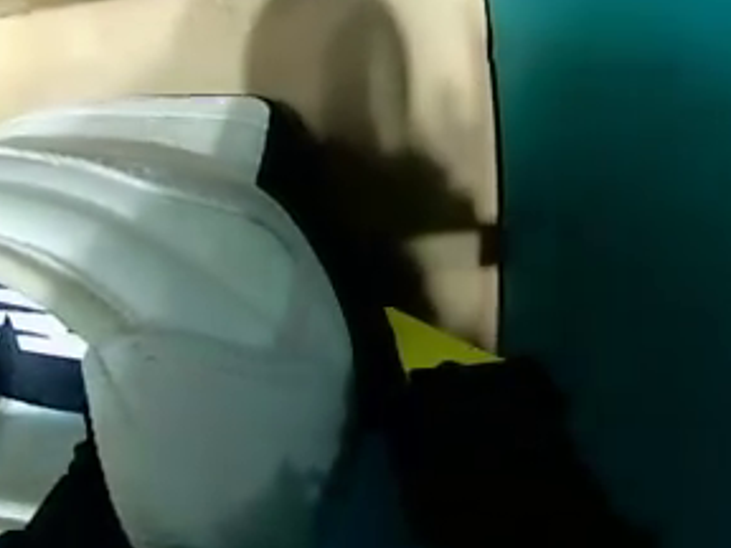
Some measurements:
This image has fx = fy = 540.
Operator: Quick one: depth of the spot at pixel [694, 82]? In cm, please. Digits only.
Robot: 7.0
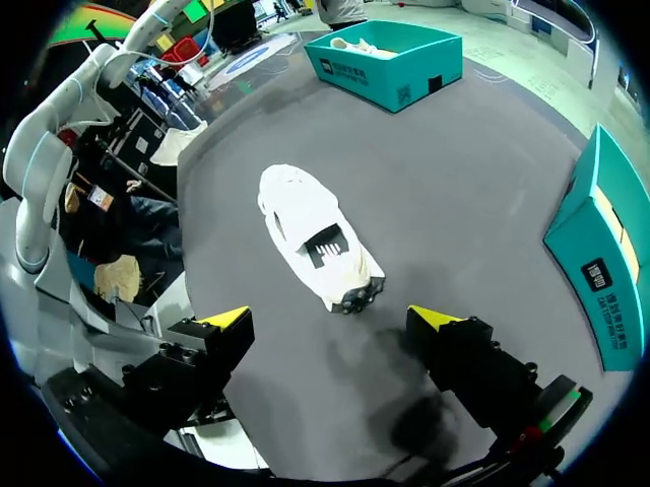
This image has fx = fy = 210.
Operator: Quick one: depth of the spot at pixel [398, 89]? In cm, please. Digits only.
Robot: 36.5
